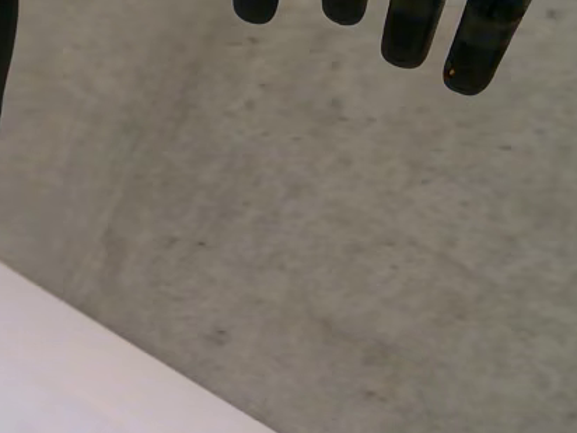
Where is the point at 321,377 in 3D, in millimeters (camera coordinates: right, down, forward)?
(41, 204, 705)

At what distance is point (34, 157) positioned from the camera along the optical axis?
726 millimetres

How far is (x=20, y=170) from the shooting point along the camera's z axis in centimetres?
73.1

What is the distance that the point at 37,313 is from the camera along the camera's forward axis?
681mm

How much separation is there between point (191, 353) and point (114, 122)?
32.2 centimetres

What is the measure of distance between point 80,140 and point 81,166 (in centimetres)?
3.4

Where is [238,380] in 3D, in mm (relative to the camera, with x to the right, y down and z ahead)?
(-66, 214, 719)

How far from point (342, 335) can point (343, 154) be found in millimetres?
223

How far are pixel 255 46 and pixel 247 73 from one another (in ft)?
0.111

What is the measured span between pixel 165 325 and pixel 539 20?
58.2 cm

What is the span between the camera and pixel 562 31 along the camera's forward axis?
2.105 feet

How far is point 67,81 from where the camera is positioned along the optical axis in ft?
2.332

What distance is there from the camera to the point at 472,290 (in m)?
0.674

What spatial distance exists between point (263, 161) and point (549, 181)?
33.0cm

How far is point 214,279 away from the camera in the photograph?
71.0 centimetres

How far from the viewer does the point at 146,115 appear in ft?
2.305

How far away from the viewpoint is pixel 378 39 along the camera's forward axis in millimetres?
664

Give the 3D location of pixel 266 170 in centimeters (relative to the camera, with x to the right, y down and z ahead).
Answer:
(-2.8, -5.8, 69.1)
